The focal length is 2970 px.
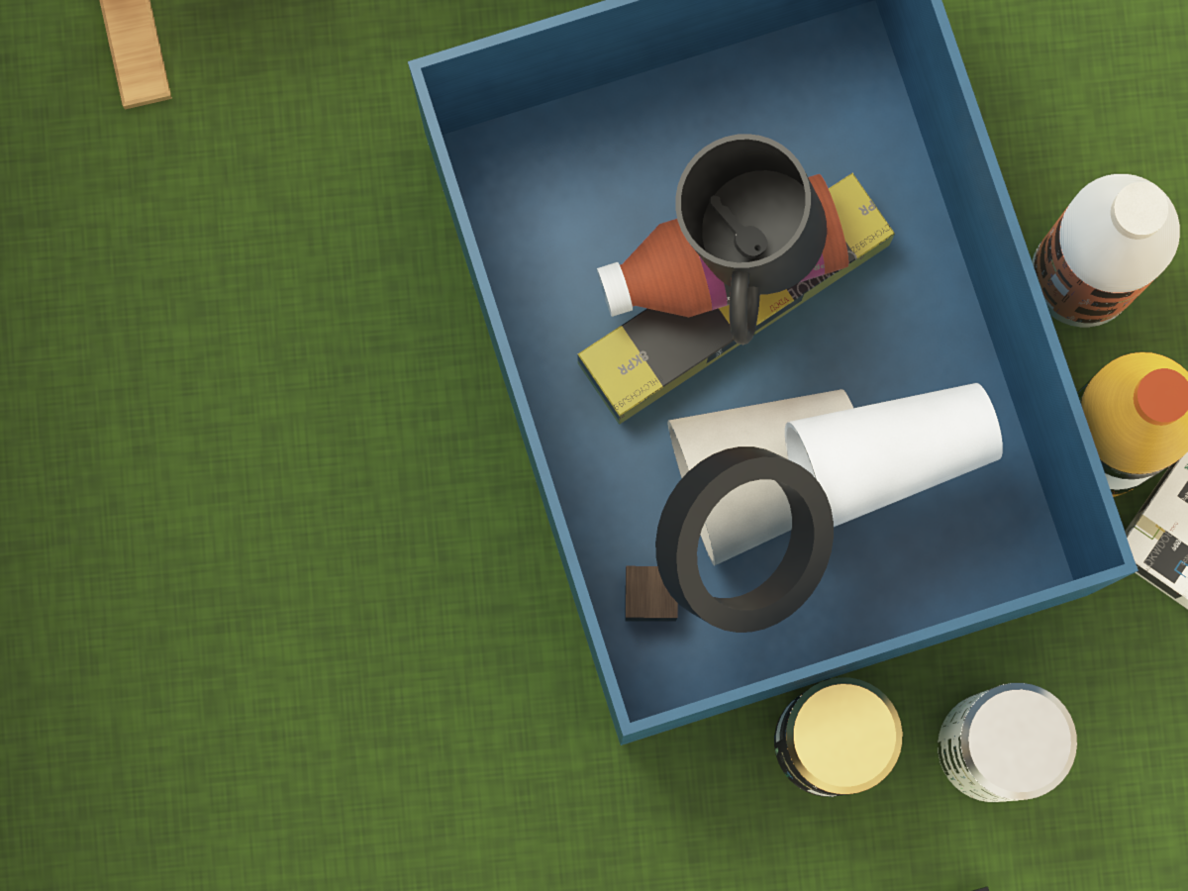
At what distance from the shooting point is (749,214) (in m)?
1.73

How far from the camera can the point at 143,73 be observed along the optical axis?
72.61 inches

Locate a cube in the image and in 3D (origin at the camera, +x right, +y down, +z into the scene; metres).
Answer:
(647, 596), at (0.032, 0.091, 1.780)

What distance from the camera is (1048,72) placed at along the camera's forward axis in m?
1.86

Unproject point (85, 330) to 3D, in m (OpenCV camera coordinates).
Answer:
(-0.315, -0.071, 1.835)

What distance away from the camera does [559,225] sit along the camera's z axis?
1.84m

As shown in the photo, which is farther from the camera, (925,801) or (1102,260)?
(925,801)

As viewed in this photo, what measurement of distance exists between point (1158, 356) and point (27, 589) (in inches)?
27.32

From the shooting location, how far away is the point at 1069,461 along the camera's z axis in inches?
67.31

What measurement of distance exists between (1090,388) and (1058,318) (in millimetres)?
150

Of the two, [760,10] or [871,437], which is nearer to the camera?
[871,437]

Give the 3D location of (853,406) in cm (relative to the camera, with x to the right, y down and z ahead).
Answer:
(16.0, -2.4, 182.6)

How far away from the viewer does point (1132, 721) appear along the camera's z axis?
1.80 metres

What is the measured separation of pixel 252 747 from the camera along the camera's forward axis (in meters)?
1.80

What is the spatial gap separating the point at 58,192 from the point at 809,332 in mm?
474

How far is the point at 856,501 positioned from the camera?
5.530 feet

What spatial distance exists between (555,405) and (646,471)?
0.07 meters

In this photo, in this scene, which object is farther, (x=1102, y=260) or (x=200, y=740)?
(x=200, y=740)
